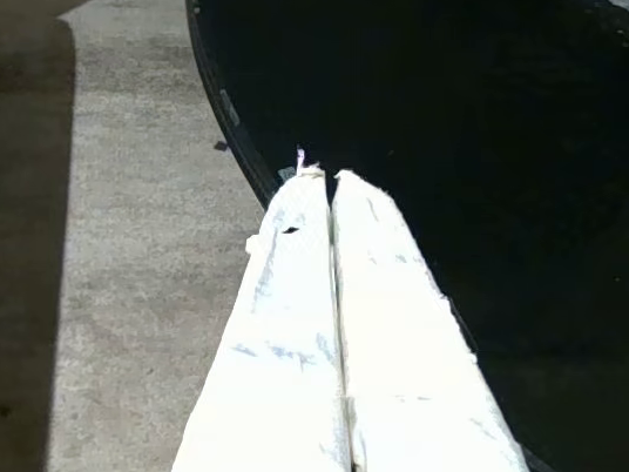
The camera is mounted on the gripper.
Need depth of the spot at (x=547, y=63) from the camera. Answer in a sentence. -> It's 48.5 cm away.
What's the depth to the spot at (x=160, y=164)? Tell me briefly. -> Close to 93.0 cm.
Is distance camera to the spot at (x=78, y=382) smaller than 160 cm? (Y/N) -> Y
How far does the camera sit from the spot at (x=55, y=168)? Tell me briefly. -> Estimated at 89.8 cm.
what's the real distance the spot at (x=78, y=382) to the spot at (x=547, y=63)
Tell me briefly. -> approx 52.7 cm
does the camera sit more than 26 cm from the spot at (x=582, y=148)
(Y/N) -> Y
